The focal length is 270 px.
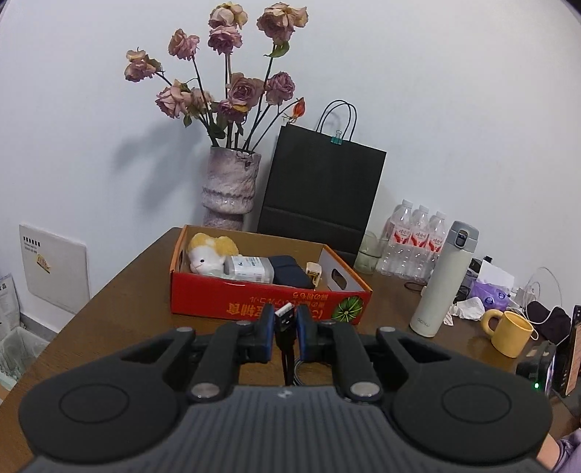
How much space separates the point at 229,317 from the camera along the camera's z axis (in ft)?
1.27

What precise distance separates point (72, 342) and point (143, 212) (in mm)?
552

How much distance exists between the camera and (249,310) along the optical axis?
391 millimetres

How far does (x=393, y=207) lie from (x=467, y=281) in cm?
35.8

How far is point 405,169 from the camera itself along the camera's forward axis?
2.356 feet

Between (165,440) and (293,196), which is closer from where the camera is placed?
(165,440)

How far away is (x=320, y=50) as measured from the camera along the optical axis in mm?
615

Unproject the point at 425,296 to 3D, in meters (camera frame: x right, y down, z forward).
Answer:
(0.260, 0.113, 0.471)

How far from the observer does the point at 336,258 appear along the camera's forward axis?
0.58 m

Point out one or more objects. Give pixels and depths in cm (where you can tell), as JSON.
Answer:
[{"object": "red cardboard box", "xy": [254, 302], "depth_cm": 38.7}, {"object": "brown bench", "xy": [119, 309], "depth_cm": 33.4}, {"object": "plush toy", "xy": [209, 256], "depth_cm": 46.9}, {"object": "clear bottle", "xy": [249, 269]}, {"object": "dark pouch", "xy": [287, 274], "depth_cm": 52.3}]

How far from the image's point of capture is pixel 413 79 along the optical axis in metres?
0.64

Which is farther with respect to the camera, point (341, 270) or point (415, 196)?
point (415, 196)

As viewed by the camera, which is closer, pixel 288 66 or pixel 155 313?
pixel 155 313

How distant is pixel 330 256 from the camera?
1.974 feet

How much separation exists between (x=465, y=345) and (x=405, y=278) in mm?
326

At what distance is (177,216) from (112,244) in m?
0.27

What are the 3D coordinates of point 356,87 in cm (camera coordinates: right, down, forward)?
(17.9, -40.3, 64.9)

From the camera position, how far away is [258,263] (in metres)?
0.50
